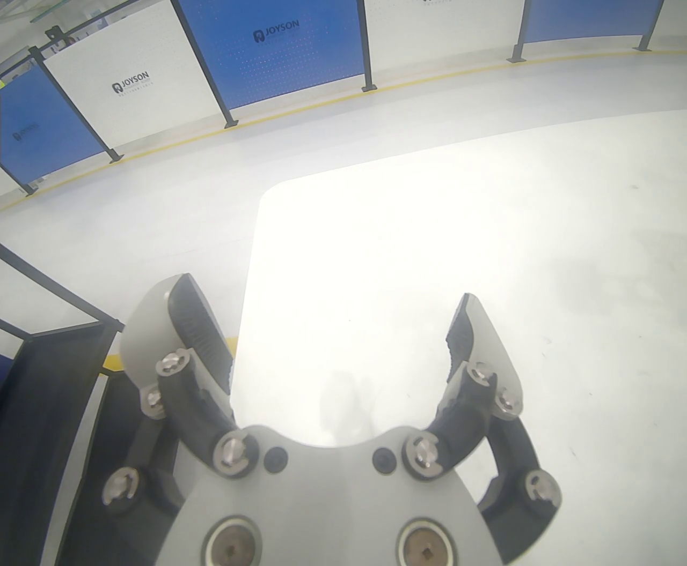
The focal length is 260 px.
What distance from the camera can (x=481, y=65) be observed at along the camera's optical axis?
2.356 metres

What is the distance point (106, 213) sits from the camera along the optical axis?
7.254ft

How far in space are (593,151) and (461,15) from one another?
2819 millimetres

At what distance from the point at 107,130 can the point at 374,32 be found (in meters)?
2.919

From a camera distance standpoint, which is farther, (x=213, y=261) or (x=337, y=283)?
(x=213, y=261)

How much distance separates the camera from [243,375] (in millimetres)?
268

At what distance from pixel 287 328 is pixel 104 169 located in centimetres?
392.3

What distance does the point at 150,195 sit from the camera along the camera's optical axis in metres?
2.208

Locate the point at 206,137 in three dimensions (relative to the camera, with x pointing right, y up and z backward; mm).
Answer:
(-1368, 1562, -2696)

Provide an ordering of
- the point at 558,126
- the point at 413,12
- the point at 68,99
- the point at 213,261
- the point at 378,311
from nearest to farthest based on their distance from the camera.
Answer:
the point at 378,311 < the point at 558,126 < the point at 213,261 < the point at 413,12 < the point at 68,99

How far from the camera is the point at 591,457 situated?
168mm

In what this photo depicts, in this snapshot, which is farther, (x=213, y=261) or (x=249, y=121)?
(x=249, y=121)

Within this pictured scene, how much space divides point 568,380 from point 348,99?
2.971 m

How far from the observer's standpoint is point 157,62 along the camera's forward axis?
7.173 feet

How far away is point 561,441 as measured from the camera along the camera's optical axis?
0.587 ft

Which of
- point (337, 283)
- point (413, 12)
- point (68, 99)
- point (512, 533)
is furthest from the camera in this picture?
point (68, 99)

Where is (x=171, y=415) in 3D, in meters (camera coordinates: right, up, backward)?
(-0.048, -0.039, -0.073)

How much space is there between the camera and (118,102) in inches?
94.62

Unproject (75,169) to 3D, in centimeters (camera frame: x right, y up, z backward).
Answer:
(-316.3, 138.8, -291.2)

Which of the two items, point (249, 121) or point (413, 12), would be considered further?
point (249, 121)

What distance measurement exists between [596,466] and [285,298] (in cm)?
31.2

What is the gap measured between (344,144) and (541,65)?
80.82 inches

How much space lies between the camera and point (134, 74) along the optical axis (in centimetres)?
223.6
